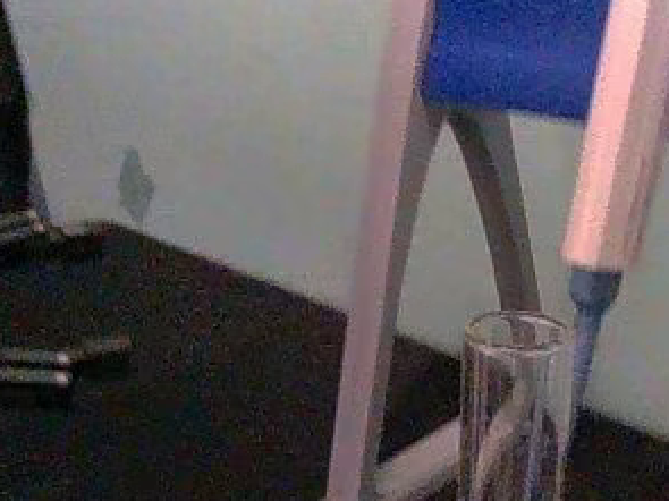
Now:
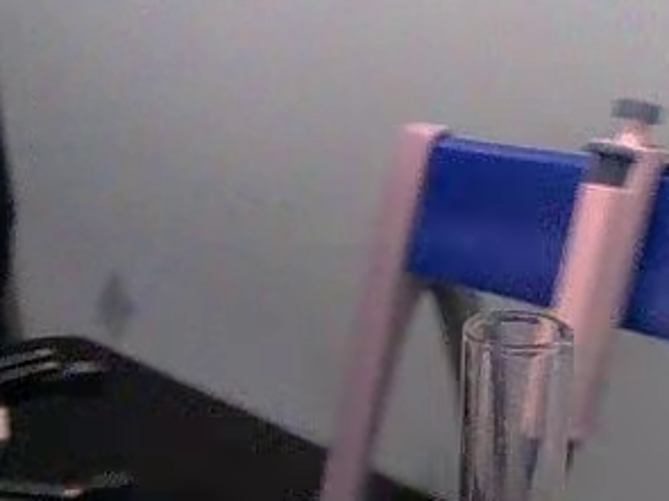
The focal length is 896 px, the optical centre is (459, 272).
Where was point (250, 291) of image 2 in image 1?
[269, 158]
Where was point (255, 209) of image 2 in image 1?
[266, 67]
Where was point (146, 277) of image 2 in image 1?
[162, 153]
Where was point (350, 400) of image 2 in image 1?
[367, 249]
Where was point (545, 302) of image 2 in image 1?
[579, 118]
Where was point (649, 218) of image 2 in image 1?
out of view
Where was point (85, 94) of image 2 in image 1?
out of view
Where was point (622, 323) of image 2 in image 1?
out of view
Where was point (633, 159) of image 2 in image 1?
out of view
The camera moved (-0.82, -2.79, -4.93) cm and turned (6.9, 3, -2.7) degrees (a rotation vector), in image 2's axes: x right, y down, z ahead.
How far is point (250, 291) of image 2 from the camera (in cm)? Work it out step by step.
Match in image 1: (269, 158)
Lens distortion: small
Without the rotation = (269, 158) rotated by (-6.9, -3, 2.7) degrees = (224, 256)
Shift in y = 256 − 291 = -35 px
Pixels from centre = 256 − 272 = -16 px
Depth = (focal length × move down − pixels from centre × move ahead) / shift = (896 × (-2.79) − (-16) × (-4.93)) / (-35) = (-2499.84 − 78.88) / (-35) = -2578.72 / (-35) = 73.7 cm
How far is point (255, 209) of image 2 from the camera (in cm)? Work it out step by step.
Match in image 1: (266, 67)
Lens distortion: small
Without the rotation = (266, 67) rotated by (-6.9, -3, 2.7) degrees = (228, 166)
Shift in y = 166 − 209 = -43 px
Pixels from centre = 166 − 272 = -106 px
Depth = (focal length × move down − pixels from centre × move ahead) / shift = (896 × (-2.79) − (-106) × (-4.93)) / (-43) = (-2499.84 − 522.58) / (-43) = -3022.42 / (-43) = 70.3 cm
